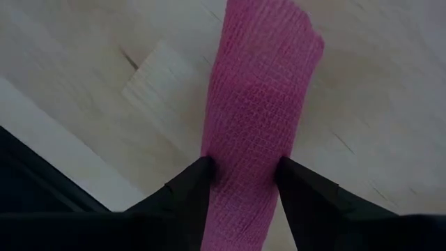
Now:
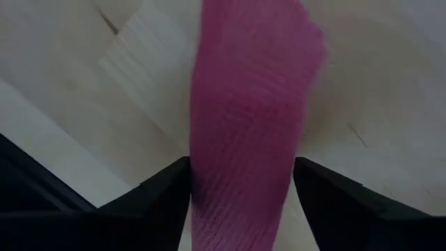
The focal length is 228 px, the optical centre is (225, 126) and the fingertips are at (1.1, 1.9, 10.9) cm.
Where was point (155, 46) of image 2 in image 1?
[169, 77]
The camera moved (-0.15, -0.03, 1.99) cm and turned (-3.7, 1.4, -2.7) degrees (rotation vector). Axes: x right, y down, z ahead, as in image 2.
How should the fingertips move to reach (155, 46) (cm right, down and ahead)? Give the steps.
In image 1: (169, 77)
Lens distortion: small
Corrected for the turn = (169, 77) rotated by (3.7, -1.4, 2.7) degrees = (165, 58)
Parallax in y = 58 - 46 = 12 px
Pixels from centre = 58 - 126 = -68 px
Depth = (focal length · move down - pixels from centre · move ahead) / parallax = (228 · (-0.03) - (-68) · 1.99) / 12 = (-6.84 - (-135.32)) / 12 = 128.48 / 12 = 10.7 cm
Right of the camera = (x - centre x) · depth / focal length = (155 - 225) · 10.7 / 228 = -3.3 cm
Down from the camera = (y - centre y) · depth / focal length = (46 - 126) · 10.7 / 228 = -3.8 cm
Offset = (right, down, depth) - fingertips = (-3.3, -3.8, 10.7) - (1.1, 1.9, 10.9) = (-4.4, -5.7, -0.2) cm
If I closed now, would that point be between the fingertips? no
